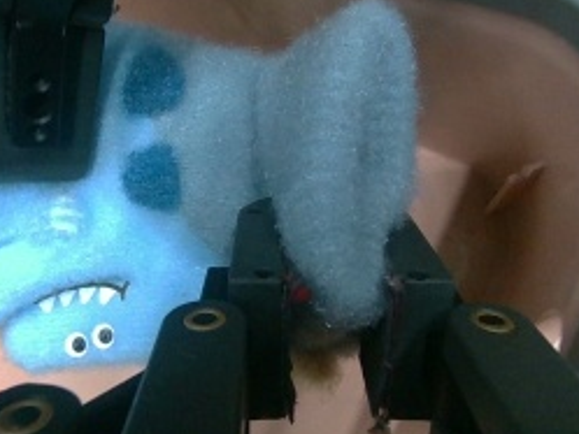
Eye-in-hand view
Q: What is the depth value of the fuzzy blue glove located at (163, 179) (inches)? Answer in JSON.
A: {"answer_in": 3.7}
Q: How far is the surface at (333, 196) from me, looking through this camera (inches)? Answer in JSON.
A: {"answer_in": 3.2}
Q: I'm wondering how far the fuzzy blue glove located at (163, 179) is from the surface at (275, 323). [inches] Answer in JSON.
A: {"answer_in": 1.5}
Q: Estimate the camera's range to the surface at (177, 177). [inches] Answer in JSON.
A: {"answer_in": 3.7}
